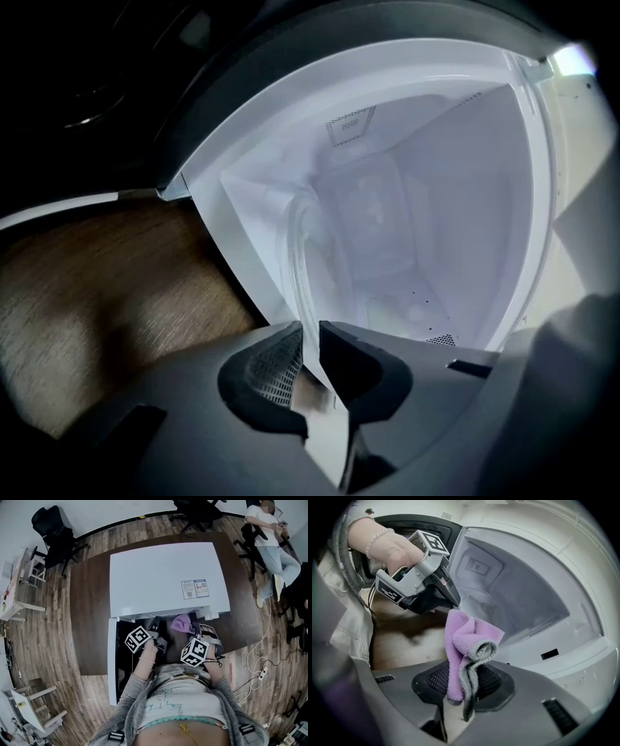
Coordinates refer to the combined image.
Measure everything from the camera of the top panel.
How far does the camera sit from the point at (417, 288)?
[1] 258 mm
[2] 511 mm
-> [1] 258 mm
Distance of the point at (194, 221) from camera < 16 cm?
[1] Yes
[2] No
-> [1] Yes
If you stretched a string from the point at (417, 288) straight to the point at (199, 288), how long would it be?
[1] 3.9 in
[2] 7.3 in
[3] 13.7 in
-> [3] 13.7 in
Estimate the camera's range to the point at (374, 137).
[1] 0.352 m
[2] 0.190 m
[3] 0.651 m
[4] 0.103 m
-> [2] 0.190 m
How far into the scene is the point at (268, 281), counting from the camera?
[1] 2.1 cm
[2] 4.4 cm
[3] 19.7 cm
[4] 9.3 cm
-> [4] 9.3 cm
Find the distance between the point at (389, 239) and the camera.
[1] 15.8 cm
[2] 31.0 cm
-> [2] 31.0 cm
